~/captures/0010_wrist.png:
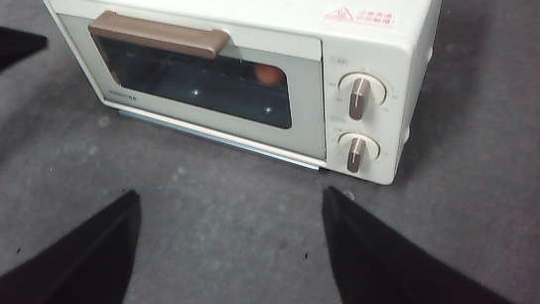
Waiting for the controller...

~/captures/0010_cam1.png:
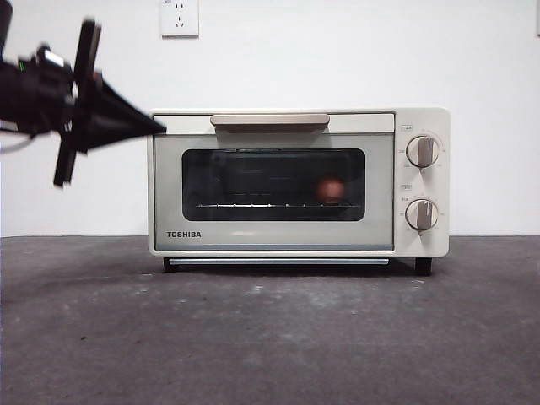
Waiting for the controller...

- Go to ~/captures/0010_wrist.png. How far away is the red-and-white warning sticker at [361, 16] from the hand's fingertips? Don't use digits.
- Ten inches.
